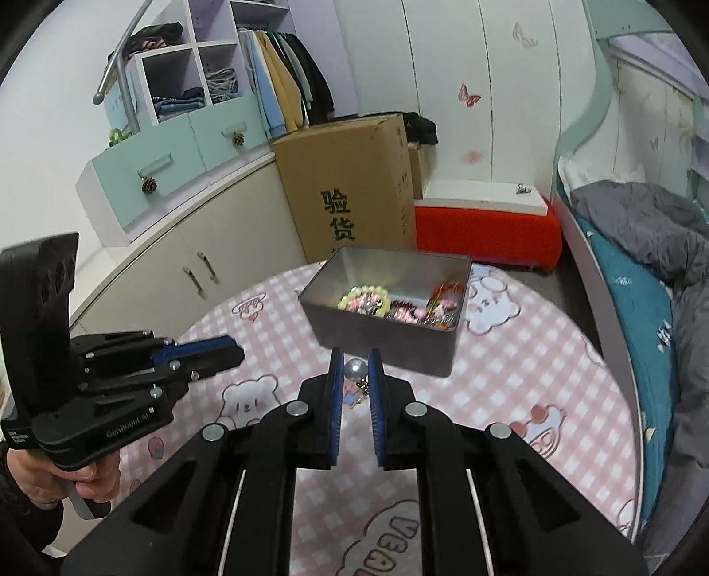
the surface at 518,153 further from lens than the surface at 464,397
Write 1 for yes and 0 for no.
1
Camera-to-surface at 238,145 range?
Looks like 88.4 cm.
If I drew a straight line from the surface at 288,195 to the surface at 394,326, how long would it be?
It comes to 97.4 cm.
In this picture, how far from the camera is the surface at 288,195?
Roughly 104.4 cm from the viewpoint.
